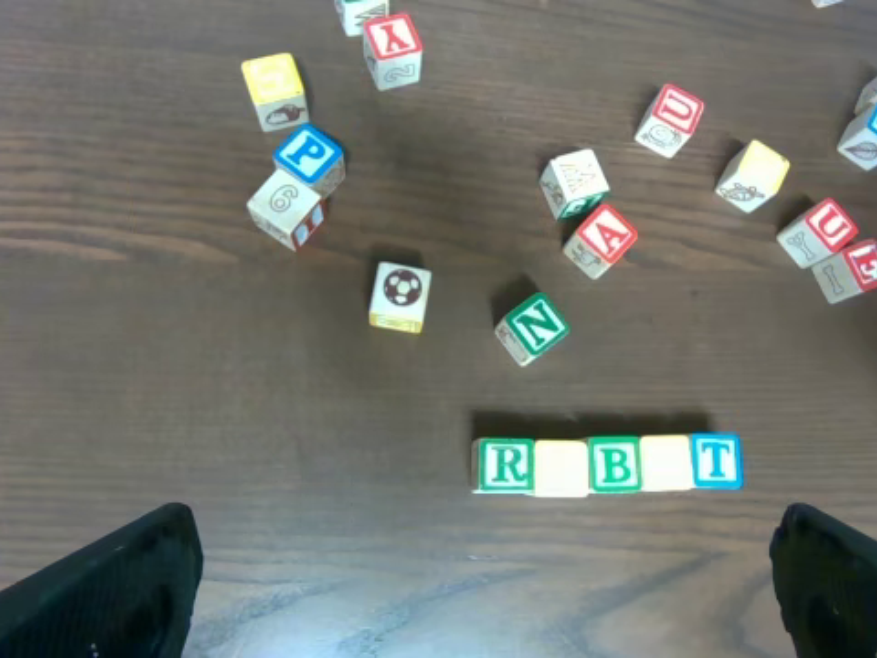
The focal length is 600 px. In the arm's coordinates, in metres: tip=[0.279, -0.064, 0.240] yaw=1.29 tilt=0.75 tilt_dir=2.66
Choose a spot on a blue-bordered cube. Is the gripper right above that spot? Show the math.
Blue-bordered cube: at (307, 156)
Where the gripper would land: (397, 508)
Offset right in the image ≈ -0.061 m
Offset up in the image ≈ 0.195 m
Image right, in the arm's axes = (cos(yaw), sin(yaw)) = (cos(1.29), sin(1.29)) = (0.277, 0.961)
Image up, in the arm's axes = (-sin(yaw), cos(yaw)) = (-0.961, 0.277)
Move = offset right * image right + offset up * image up = -0.061 * (0.277, 0.961) + 0.195 * (-0.961, 0.277) = (-0.204, -0.005) m
Target = tip + move = (0.279, -0.064) + (-0.204, -0.005) = (0.075, -0.069) m
Length of the move = sqrt((-0.204)^2 + (-0.005)^2) = 0.204 m
Lined up (within 0.02 m)? 0.204 >= 0.02, so no
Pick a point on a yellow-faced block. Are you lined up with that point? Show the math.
Yellow-faced block: at (560, 456)
Where the gripper would land: (397, 508)
Offset right in the image ≈ 0.084 m
Offset up in the image ≈ 0.029 m
Image right, in the arm's axes = (cos(yaw), sin(yaw)) = (cos(1.29), sin(1.29)) = (0.277, 0.961)
Image up, in the arm's axes = (-sin(yaw), cos(yaw)) = (-0.961, 0.277)
Move = offset right * image right + offset up * image up = 0.084 * (0.277, 0.961) + 0.029 * (-0.961, 0.277) = (-0.005, 0.089) m
Target = tip + move = (0.279, -0.064) + (-0.005, 0.089) = (0.274, 0.025) m
Length of the move = sqrt((-0.005)^2 + 0.089^2) = 0.089 m
Lined up (within 0.02 m)? 0.089 >= 0.02, so no
